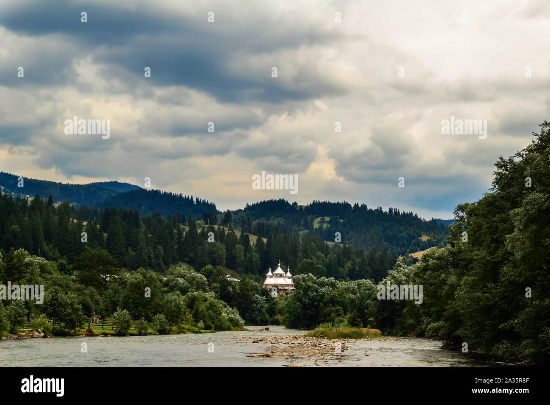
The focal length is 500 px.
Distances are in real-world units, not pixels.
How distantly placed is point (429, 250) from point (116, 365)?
155 ft

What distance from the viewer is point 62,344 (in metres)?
64.4

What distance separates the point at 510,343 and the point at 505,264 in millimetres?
7519

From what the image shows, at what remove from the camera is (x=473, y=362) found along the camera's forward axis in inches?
1906

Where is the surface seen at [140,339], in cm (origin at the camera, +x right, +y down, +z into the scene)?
(-2085, 2131, 7738)

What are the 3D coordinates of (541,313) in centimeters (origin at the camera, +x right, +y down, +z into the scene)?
(2045, 851, 3822)

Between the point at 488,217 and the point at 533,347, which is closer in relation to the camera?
the point at 533,347

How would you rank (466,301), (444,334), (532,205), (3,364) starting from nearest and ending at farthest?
1. (532,205)
2. (3,364)
3. (466,301)
4. (444,334)

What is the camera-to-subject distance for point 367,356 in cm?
5469

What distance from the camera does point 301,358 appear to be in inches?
2019

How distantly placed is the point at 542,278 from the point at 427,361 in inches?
586

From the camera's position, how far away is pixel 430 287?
67.6 meters

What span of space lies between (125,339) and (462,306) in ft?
166

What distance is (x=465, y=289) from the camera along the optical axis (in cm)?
5228

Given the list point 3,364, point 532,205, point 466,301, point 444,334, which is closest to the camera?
point 532,205

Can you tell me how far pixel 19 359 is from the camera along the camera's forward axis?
150 feet

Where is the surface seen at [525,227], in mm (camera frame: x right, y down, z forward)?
(18101, 1818, 36000)

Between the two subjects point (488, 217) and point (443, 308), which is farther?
point (443, 308)

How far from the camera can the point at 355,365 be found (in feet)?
148

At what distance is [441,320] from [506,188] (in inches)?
1067

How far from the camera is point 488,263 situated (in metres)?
49.1

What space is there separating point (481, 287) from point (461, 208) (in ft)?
53.2

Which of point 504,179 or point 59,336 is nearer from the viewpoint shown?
point 504,179
